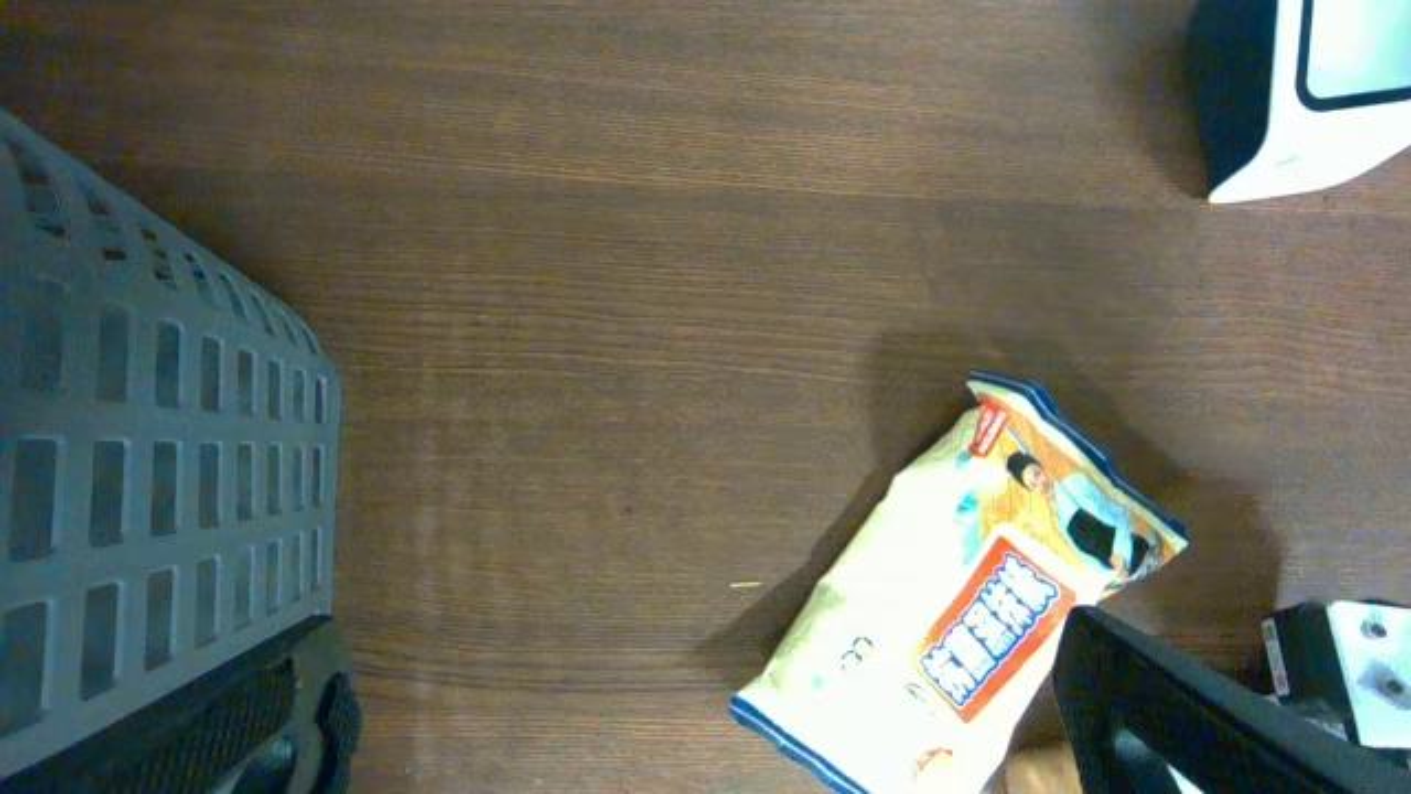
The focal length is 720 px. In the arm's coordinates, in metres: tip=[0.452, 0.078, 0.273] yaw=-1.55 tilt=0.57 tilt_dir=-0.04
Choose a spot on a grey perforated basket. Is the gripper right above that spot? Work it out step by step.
Grey perforated basket: pixel (173, 395)
Going straight down, the gripper lands at: (683, 523)
Error right in the image ≈ -0.149 m
Error up in the image ≈ 0.044 m
Image right, in the arm's axes = (cos(yaw), sin(yaw)) = (cos(-1.55), sin(-1.55)) = (0.021, -1.000)
Image up, in the arm's axes = (-sin(yaw), cos(yaw)) = (1.000, 0.021)
Move = error right × image right + error up × image up = -0.149 × (0.021, -1.000) + 0.044 × (1.000, 0.021) = (0.041, 0.150) m
Target = tip + move = (0.452, 0.078) + (0.041, 0.150) = (0.493, 0.228) m
Distance to move = √(0.041² + 0.150²) = 0.156 m
Lined up (within 0.02 m)? 0.156 ≥ 0.02, so no
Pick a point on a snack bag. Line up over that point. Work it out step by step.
Snack bag: pixel (1010, 532)
Going straight down, the gripper lands at: (683, 523)
Error right in the image ≈ 0.156 m
Error up in the image ≈ -0.001 m
Image right, in the arm's axes = (cos(yaw), sin(yaw)) = (cos(-1.55), sin(-1.55)) = (0.021, -1.000)
Image up, in the arm's axes = (-sin(yaw), cos(yaw)) = (1.000, 0.021)
Move = error right × image right + error up × image up = 0.156 × (0.021, -1.000) + (-0.001) × (1.000, 0.021) = (0.002, -0.156) m
Target = tip + move = (0.452, 0.078) + (0.002, -0.156) = (0.454, -0.078) m
Distance to move = √(0.002² + (-0.156)²) = 0.156 m
Lined up already (within 0.02 m)? 0.156 ≥ 0.02, so no
